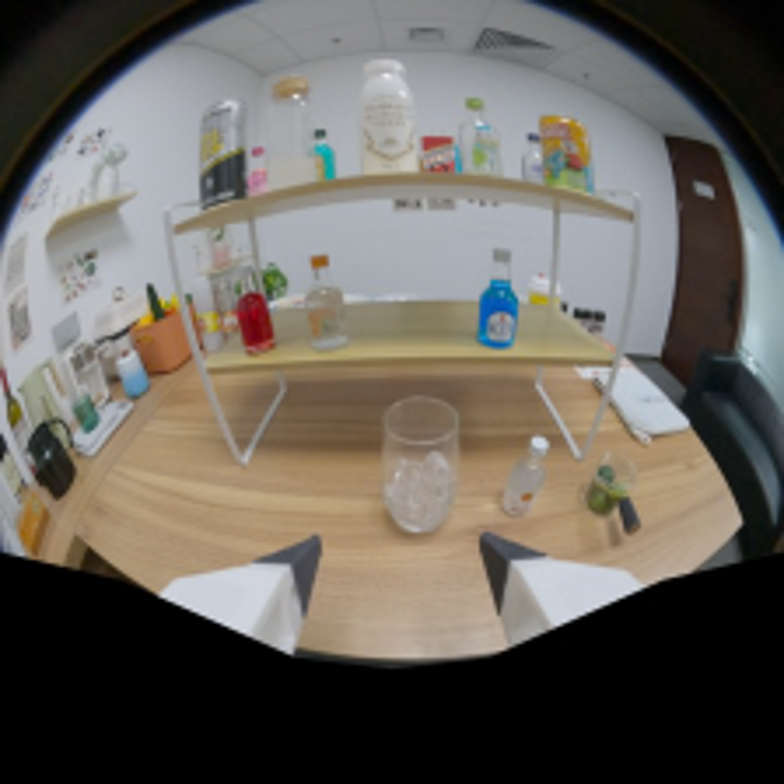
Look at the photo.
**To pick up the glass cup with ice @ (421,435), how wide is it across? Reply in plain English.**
The physical width of the glass cup with ice @ (421,435) comes out to 6.1cm.

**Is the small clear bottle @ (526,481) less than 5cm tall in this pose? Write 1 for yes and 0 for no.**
0

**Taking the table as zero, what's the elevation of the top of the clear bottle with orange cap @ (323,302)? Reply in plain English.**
Measured up from the table, the highest point of the clear bottle with orange cap @ (323,302) is at 25.3cm.

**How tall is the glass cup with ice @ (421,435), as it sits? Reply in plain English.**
In this pose, the height of the glass cup with ice @ (421,435) is 13.5cm.

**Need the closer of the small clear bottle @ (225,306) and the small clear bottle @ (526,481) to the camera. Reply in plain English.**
Comparing the small clear bottle @ (225,306) with the small clear bottle @ (526,481), the nearer to the camera is the small clear bottle @ (526,481).

